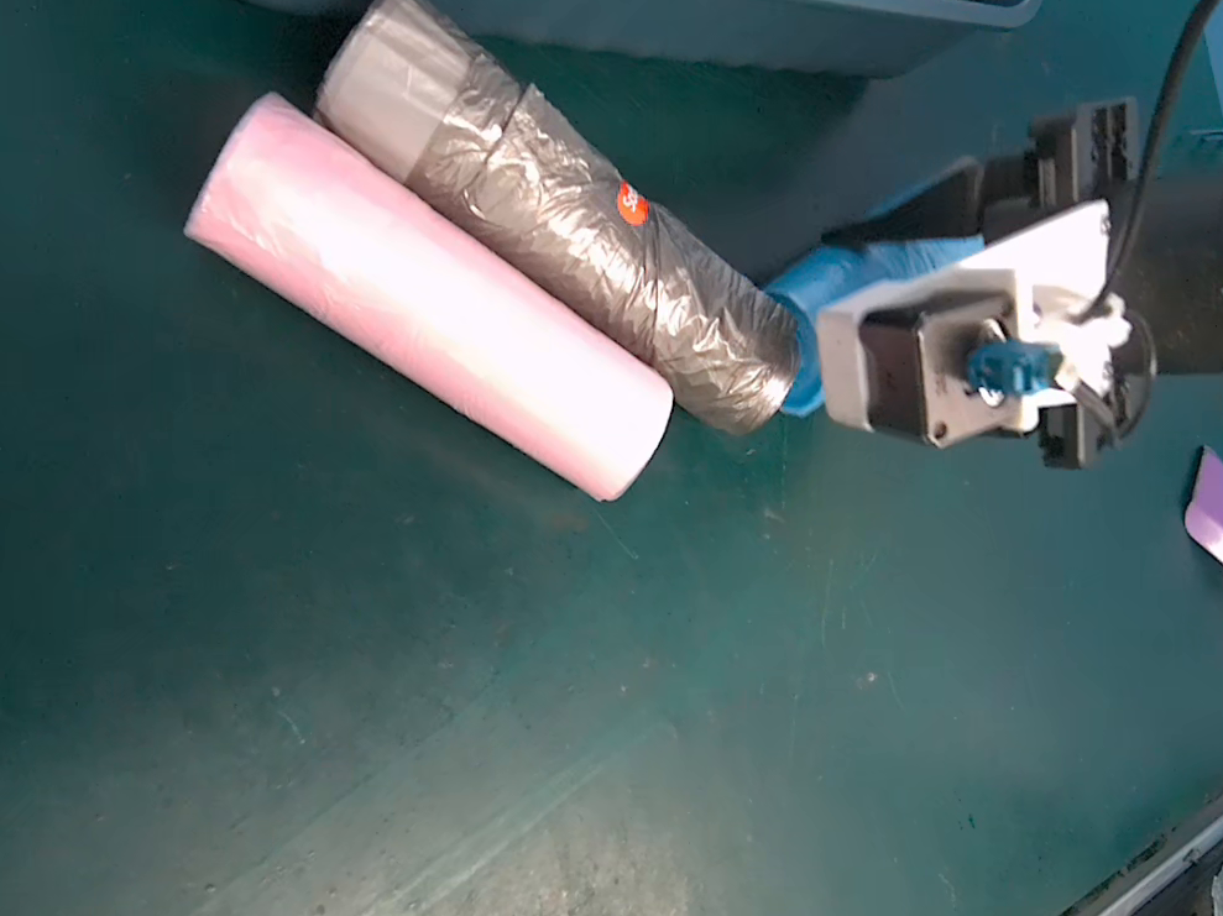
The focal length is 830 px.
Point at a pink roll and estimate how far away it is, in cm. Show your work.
Pixel: (299, 208)
Endpoints: (394, 368), (476, 241)
Apparent span = sqrt((476 - 394)**2 + (368 - 241)**2) = 151 px
Physical span ~ 3.7 cm
Distance = focal length * physical span / apparent span = 830 * 3.7 / 151 = 20.3 cm
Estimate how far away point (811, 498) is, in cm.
32.4
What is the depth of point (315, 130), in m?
0.199
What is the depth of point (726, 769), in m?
0.284
